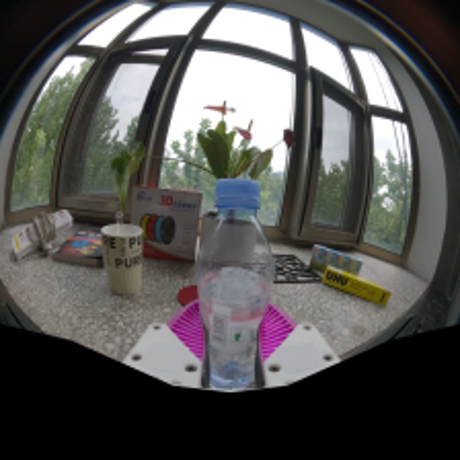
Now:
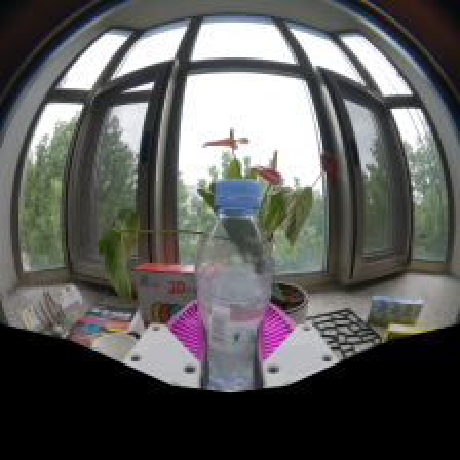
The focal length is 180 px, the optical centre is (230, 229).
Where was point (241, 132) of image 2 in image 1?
[231, 103]
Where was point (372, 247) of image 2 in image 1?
[322, 219]
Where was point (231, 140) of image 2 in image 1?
[223, 108]
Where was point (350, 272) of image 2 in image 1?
[298, 230]
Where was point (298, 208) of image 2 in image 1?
[260, 160]
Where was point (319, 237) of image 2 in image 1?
[275, 197]
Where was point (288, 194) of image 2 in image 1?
[255, 150]
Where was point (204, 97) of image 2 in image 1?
[205, 71]
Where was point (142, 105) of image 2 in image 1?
[153, 68]
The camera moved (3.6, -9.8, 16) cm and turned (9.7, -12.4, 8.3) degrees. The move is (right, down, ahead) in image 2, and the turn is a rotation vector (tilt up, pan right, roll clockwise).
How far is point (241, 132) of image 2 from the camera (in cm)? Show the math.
Match in image 1: (231, 103)
Lens distortion: too large to triangulate
Depth by eye ≈ 66.3 cm
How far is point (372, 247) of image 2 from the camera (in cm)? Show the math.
Match in image 1: (322, 219)
Lens distortion: too large to triangulate
Depth by eye ≈ 67.4 cm
